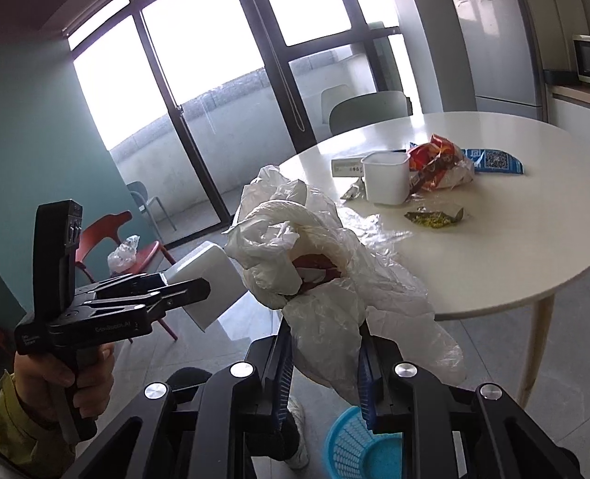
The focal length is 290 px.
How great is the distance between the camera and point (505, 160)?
0.36m

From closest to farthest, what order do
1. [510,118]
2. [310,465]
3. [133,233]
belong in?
[510,118] → [310,465] → [133,233]

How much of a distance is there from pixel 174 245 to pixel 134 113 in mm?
1375

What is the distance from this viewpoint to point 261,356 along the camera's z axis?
9.1 centimetres

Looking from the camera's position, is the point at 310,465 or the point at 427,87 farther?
the point at 427,87

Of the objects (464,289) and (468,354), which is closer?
(464,289)

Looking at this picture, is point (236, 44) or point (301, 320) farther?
point (236, 44)

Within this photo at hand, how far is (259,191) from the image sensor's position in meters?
0.14

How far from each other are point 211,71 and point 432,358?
2.52 m

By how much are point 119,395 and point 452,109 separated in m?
2.77

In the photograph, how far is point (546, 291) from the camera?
0.17 meters

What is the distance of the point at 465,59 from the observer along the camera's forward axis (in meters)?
1.33

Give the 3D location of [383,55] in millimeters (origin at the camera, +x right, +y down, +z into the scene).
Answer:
(670, -1495, 1873)

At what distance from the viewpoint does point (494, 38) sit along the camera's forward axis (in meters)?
0.93

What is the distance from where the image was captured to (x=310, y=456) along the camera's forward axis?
2.402 feet

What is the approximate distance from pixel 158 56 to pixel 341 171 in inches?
93.20

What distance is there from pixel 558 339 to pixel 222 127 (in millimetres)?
2672

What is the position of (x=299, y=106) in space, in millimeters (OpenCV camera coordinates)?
(15, -1027, 2055)

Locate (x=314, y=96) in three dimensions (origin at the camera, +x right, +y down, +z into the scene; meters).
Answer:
(0.142, -1.181, 2.149)

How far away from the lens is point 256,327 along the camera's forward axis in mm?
1370

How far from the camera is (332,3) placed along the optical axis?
1646mm

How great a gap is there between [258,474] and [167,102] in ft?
8.21

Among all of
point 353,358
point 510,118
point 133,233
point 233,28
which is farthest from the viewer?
point 133,233
